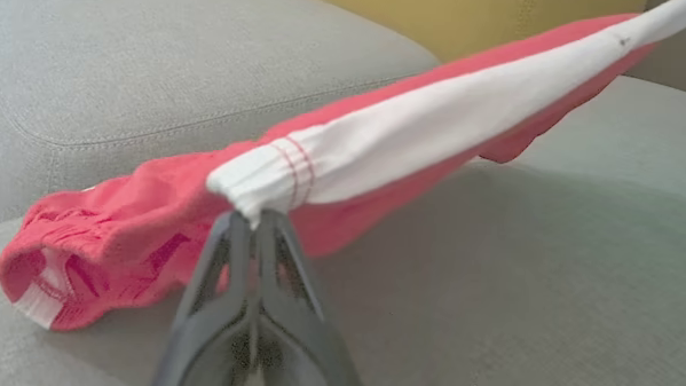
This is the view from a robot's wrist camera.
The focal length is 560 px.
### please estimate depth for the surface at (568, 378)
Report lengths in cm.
The surface at (568, 378) lies at roughly 24.6 cm from the camera.

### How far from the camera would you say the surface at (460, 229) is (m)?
In this image, the depth of the surface at (460, 229) is roughly 0.329 m.

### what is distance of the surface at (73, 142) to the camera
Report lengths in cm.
From the lens, the surface at (73, 142) is about 46.8 cm away.

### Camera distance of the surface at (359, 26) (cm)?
The surface at (359, 26) has a depth from the camera of 76.8 cm.

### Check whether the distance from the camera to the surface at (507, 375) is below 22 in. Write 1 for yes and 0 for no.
1

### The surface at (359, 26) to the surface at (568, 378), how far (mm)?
Measured in 3D, the distance from the surface at (359, 26) to the surface at (568, 378) is 607 mm.

